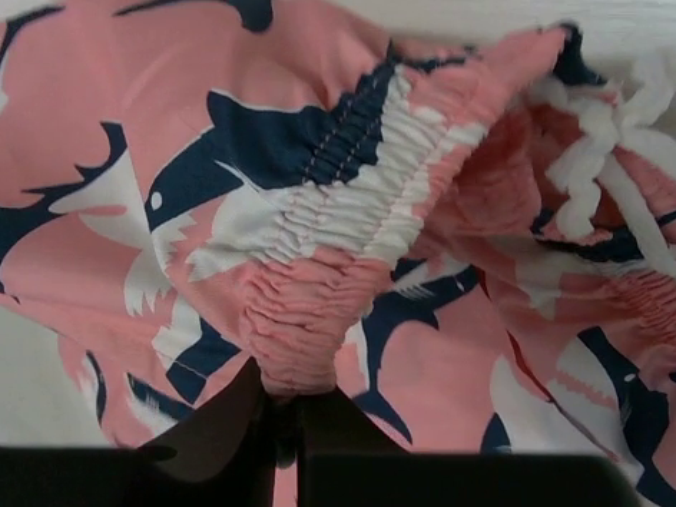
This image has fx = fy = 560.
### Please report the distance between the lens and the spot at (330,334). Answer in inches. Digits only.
4.4

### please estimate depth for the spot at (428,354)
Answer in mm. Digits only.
232

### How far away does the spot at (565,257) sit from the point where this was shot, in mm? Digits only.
212

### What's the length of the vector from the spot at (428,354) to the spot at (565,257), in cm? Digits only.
6.6

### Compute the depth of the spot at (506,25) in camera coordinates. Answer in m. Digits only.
0.201

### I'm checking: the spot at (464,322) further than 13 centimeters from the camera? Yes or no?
yes

